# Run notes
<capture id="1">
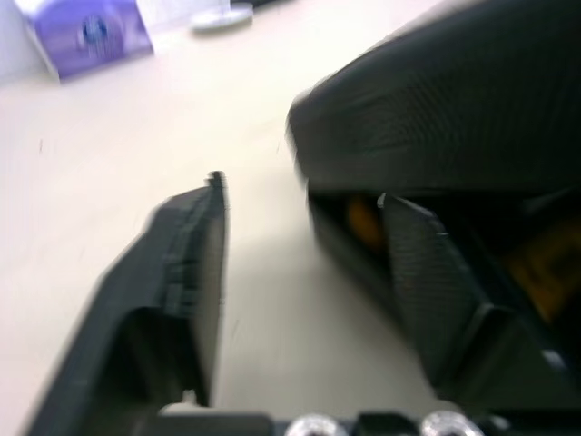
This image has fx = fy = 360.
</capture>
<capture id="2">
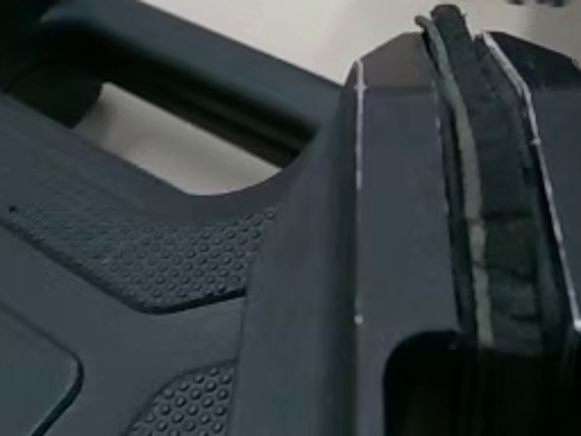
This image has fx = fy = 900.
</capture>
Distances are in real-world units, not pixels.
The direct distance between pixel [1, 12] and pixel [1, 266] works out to nine centimetres.
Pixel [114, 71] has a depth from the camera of twenty-three centimetres.
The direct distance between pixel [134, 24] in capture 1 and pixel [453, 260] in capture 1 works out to sixty centimetres.
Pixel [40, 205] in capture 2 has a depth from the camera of sixteen centimetres.
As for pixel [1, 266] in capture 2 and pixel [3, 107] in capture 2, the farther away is pixel [3, 107] in capture 2.
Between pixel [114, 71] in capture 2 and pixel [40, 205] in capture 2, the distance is eight centimetres.
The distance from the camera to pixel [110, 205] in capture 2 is sixteen centimetres.
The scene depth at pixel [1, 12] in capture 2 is twenty-two centimetres.
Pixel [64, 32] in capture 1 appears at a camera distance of forty-eight centimetres.
